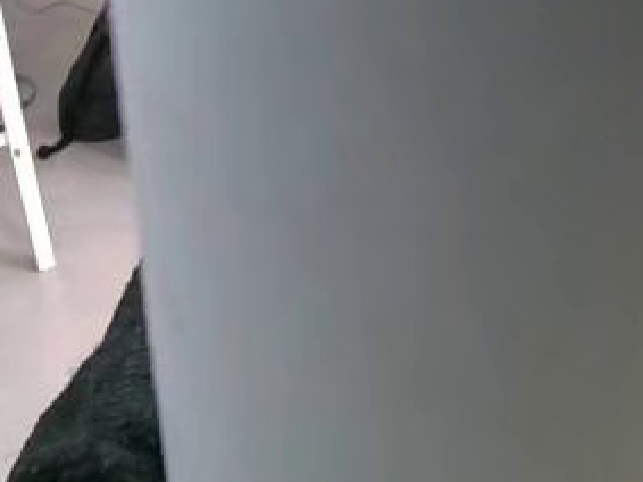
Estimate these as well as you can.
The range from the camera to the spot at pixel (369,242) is 5.7 centimeters.
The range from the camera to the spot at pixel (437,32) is 4.8 centimeters.
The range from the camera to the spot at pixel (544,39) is 4.7 centimeters.
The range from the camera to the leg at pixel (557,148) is 4.9 centimeters.
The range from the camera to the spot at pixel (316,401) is 6.5 centimeters.
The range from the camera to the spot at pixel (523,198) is 5.1 centimeters.
